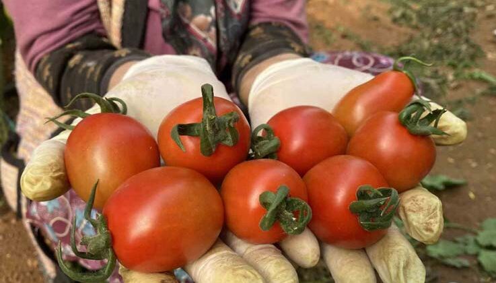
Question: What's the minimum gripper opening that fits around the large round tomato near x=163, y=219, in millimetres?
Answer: ~50 millimetres

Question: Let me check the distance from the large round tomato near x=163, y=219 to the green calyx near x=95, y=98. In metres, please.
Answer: ~0.093 metres

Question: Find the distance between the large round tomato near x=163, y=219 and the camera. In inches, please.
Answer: ~15.5 inches

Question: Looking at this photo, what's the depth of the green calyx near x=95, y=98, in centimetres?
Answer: ~44.6 centimetres

